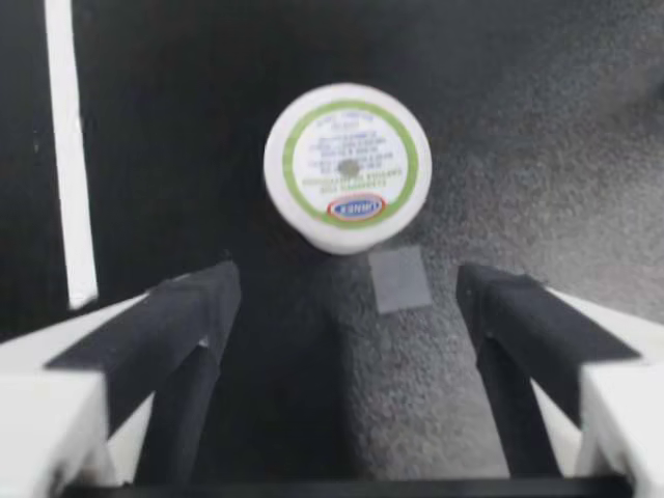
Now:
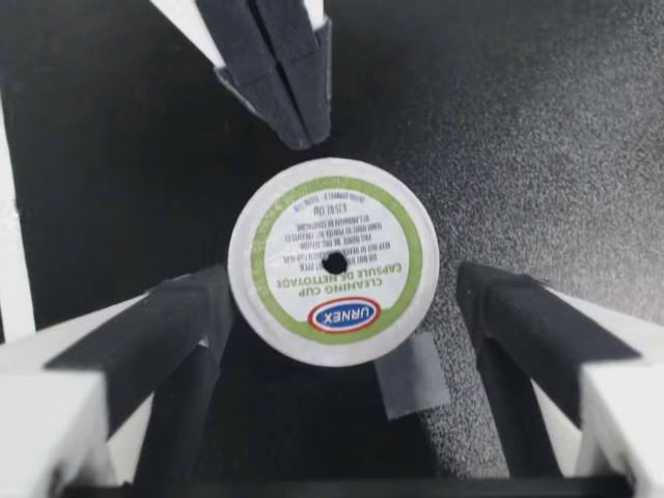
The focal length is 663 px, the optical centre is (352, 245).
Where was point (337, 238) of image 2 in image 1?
[350, 149]
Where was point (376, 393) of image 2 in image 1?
[370, 291]
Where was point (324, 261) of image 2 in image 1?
[340, 167]
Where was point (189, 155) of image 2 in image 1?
[229, 87]
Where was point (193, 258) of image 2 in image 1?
[226, 170]
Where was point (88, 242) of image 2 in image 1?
[139, 150]
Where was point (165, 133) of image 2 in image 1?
[210, 67]
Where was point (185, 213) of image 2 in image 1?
[222, 133]
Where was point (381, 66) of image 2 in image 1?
[393, 31]
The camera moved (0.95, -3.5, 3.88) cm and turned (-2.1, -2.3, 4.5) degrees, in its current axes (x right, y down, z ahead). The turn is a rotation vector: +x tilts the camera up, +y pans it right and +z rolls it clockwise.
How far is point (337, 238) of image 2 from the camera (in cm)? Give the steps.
In image 1: (350, 149)
Lens distortion: small
With the camera's turn undone = (350, 149) rotated by (2.1, 2.3, -4.5) degrees = (368, 123)
Parallax in y = 123 - 238 = -115 px
Pixels from centre = 123 - 245 = -122 px
Depth = (focal length × move down - pixels from centre × move ahead) / parallax = (663 × (-3.5) - (-122) × 3.88) / (-115) = (-2320.5 - (-473.36)) / (-115) = -1847.14 / (-115) = 16.1 cm
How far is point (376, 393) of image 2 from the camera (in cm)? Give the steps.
In image 1: (370, 291)
Lens distortion: small
With the camera's turn undone = (370, 291) rotated by (2.1, 2.3, -4.5) degrees = (399, 264)
Parallax in y = 264 - 393 = -129 px
Pixels from centre = 264 - 245 = 19 px
Depth = (focal length × move down - pixels from centre × move ahead) / parallax = (663 × (-3.5) - 19 × 3.88) / (-129) = (-2320.5 - 73.72) / (-129) = -2394.22 / (-129) = 18.6 cm
